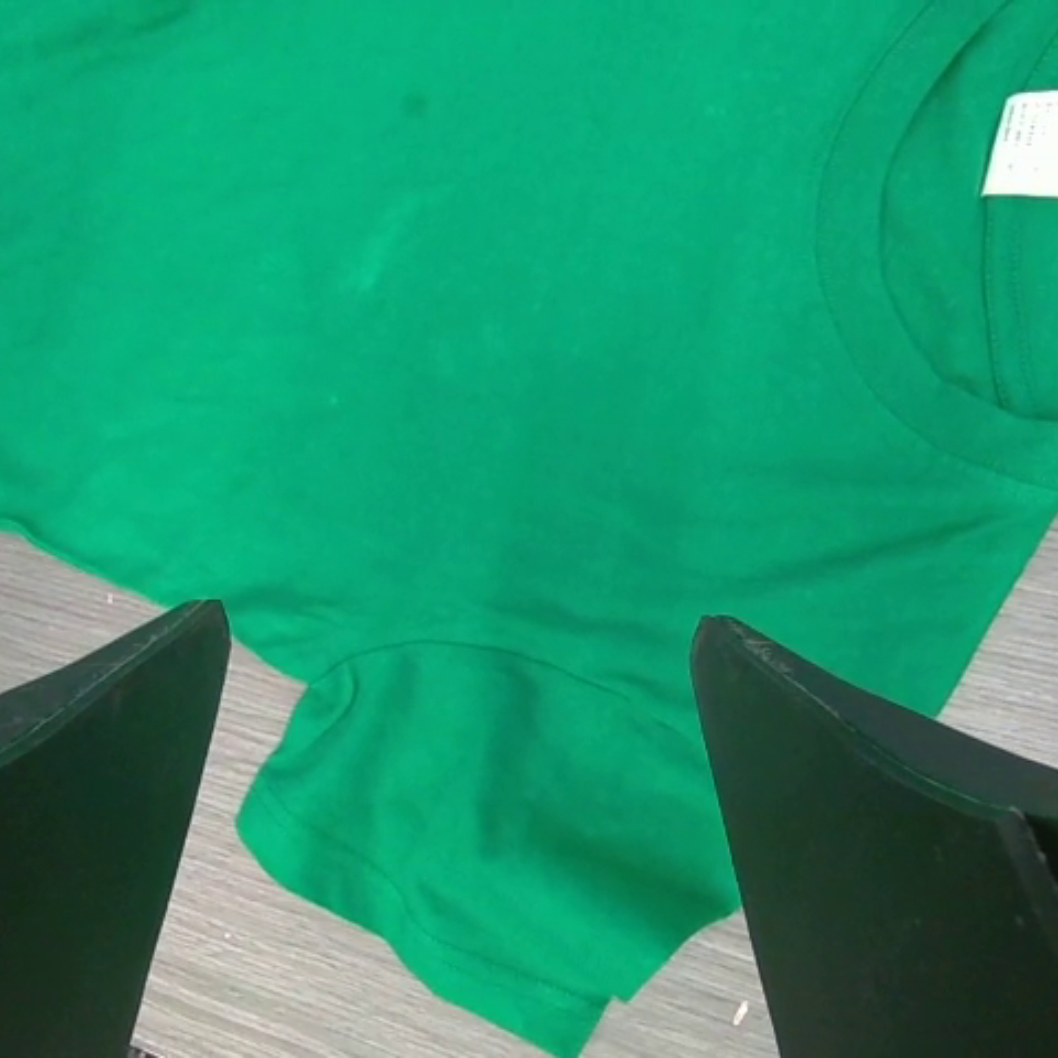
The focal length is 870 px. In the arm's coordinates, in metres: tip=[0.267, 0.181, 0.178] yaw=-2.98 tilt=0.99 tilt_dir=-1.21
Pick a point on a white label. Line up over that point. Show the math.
White label: pixel (1052, 137)
Spot straight below the gripper: (594, 618)
Offset right in the picture ≈ 0.146 m
Offset up in the picture ≈ 0.150 m
Picture right, in the arm's axes = (cos(yaw), sin(yaw)) = (cos(-2.98), sin(-2.98)) = (-0.987, -0.161)
Picture up, in the arm's axes = (-sin(yaw), cos(yaw)) = (0.161, -0.987)
Move = offset right × picture right + offset up × picture up = 0.146 × (-0.987, -0.161) + 0.150 × (0.161, -0.987) = (-0.120, -0.172) m
New position = tip + move = (0.267, 0.181) + (-0.120, -0.172) = (0.147, 0.009) m
Length of the move = √((-0.120)² + (-0.172)²) = 0.210 m
Lined up before the move (within 0.02 m)? 0.210 ≥ 0.02, so no
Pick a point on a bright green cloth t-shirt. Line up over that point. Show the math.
Bright green cloth t-shirt: pixel (490, 342)
Spot straight below the gripper: (594, 618)
Offset right in the picture ≈ -0.036 m
Offset up in the picture ≈ 0.100 m
Picture right, in the arm's axes = (cos(yaw), sin(yaw)) = (cos(-2.98), sin(-2.98)) = (-0.987, -0.161)
Picture up, in the arm's axes = (-sin(yaw), cos(yaw)) = (0.161, -0.987)
Move = offset right × picture right + offset up × picture up = -0.036 × (-0.987, -0.161) + 0.100 × (0.161, -0.987) = (0.052, -0.093) m
New position = tip + move = (0.267, 0.181) + (0.052, -0.093) = (0.319, 0.088) m
Length of the move = √(0.052² + (-0.093)²) = 0.107 m
Lined up before the move (within 0.02 m)? 0.107 ≥ 0.02, so no
